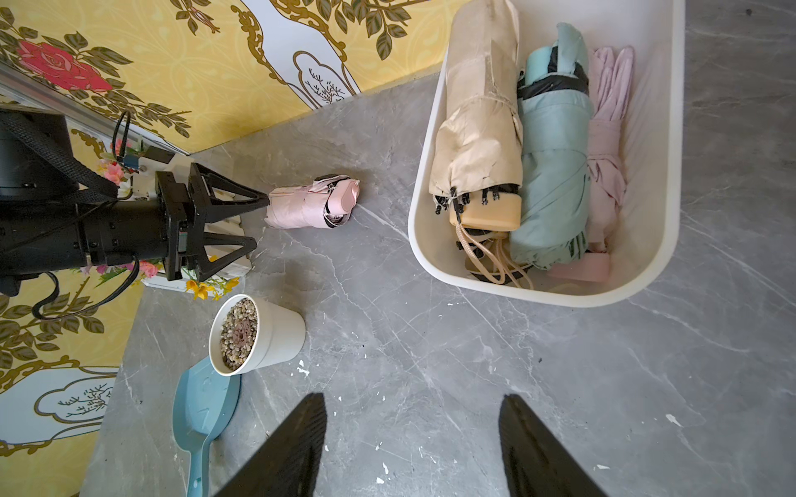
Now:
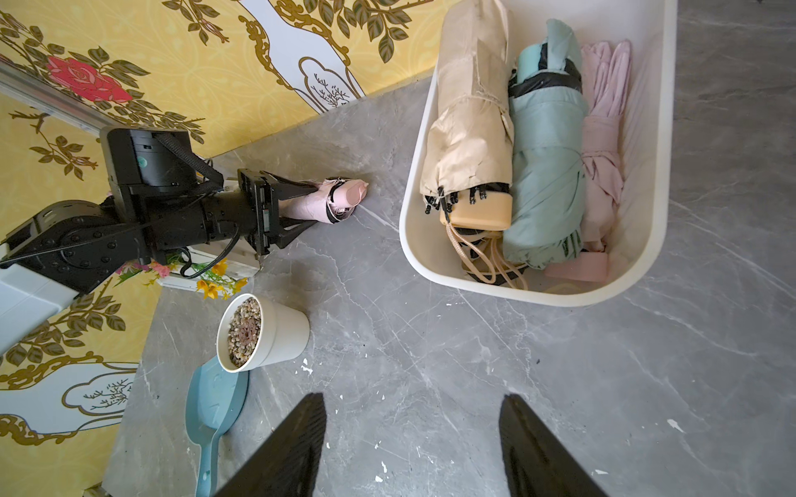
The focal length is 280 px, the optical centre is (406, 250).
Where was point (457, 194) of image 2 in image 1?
[469, 194]
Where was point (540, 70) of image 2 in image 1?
[549, 72]
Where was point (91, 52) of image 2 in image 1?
[68, 38]
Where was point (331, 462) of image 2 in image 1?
[329, 465]
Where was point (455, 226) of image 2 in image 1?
[465, 227]
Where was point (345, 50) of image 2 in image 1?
[341, 45]
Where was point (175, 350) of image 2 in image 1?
[160, 353]
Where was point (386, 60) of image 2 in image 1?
[383, 57]
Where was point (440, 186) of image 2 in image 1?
[453, 187]
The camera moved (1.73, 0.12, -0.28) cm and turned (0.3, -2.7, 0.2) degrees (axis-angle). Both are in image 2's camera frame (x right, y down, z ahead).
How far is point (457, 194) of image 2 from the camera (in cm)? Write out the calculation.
Match in image 1: (469, 194)
Lens distortion: small
With the camera's turn undone = (469, 194) rotated by (-0.3, 2.7, -0.2) degrees = (483, 195)
Disparity in x = 483 - 457 = 26 px
Pixels from centre = 483 - 406 = 77 px
Depth = (focal length * move right - pixels from centre * move ahead) / disparity = (280 * 1.73 - 77 * (-0.28)) / 26 = (484.4 - (-21.56)) / 26 = 505.96 / 26 = 19.5 cm
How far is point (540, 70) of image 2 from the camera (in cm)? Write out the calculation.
Match in image 1: (549, 72)
Lens distortion: small, but non-square pixels can throw off triangulation
Depth: about 20.8 cm
